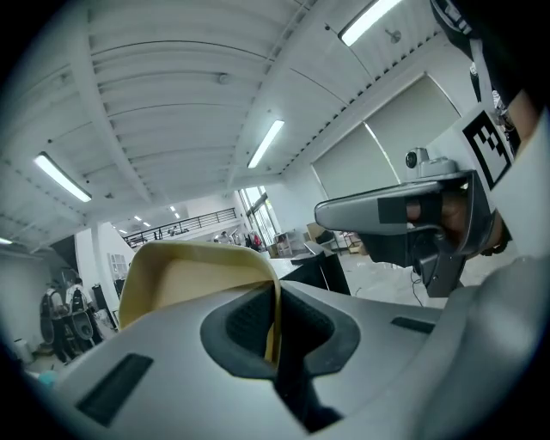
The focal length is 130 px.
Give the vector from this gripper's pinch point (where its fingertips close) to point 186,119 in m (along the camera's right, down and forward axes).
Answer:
(-1.184, -1.389, 1.167)

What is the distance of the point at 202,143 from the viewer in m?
1.827

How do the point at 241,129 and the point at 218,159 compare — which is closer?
the point at 241,129

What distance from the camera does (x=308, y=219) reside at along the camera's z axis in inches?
162.47

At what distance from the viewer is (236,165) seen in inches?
103.45

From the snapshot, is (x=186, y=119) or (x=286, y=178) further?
(x=286, y=178)

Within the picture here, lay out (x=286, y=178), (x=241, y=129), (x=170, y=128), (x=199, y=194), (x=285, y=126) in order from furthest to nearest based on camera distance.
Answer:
(x=286, y=178) > (x=199, y=194) > (x=285, y=126) > (x=241, y=129) > (x=170, y=128)

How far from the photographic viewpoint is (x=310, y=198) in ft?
12.606

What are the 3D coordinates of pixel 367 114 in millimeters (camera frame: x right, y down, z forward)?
(1937, -2188, 1934)

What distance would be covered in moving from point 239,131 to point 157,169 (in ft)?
5.396

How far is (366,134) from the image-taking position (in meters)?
2.231

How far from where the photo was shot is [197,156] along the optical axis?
2.066m

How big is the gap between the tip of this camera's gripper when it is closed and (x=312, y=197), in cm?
390.8

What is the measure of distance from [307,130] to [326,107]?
651 mm

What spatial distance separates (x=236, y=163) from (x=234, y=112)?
114.0cm

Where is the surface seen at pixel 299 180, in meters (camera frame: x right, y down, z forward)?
(0.774, -1.194, 3.918)

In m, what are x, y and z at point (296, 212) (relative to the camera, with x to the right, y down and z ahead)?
(0.741, -0.226, 4.444)

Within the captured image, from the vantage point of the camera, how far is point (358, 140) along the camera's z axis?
7.903ft

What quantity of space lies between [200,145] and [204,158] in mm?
374

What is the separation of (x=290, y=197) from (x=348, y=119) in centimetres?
281.6

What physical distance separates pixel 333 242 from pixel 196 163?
3871 mm

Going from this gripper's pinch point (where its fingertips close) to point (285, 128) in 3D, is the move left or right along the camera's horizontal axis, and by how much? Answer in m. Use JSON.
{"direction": "right", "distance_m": 0.215}

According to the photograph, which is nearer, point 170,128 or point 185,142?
point 170,128

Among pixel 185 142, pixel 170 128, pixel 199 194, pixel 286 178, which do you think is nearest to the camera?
pixel 170 128

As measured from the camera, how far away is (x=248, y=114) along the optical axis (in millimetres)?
1647

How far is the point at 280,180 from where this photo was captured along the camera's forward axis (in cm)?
440.5
